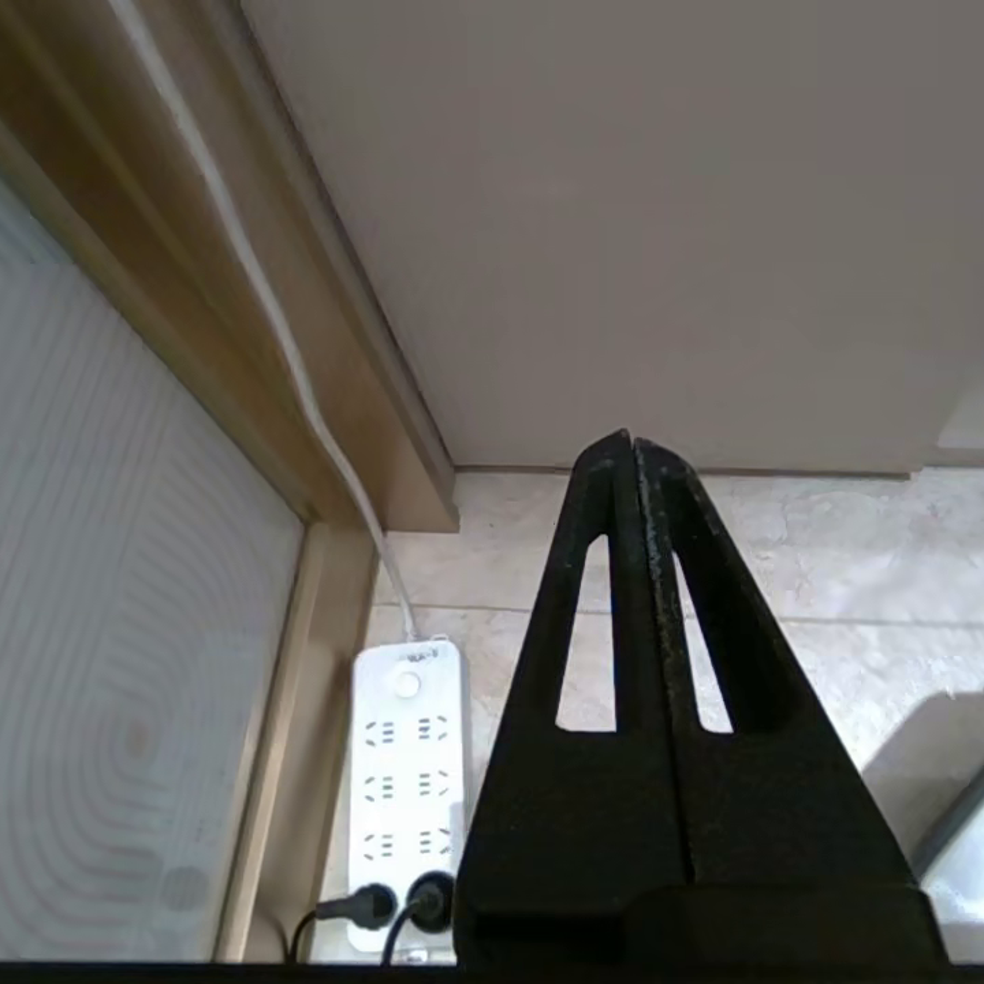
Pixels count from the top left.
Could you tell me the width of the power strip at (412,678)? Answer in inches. 3.8 inches
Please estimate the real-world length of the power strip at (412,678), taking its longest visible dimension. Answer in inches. 7.7 inches
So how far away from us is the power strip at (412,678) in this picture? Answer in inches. 29.0 inches
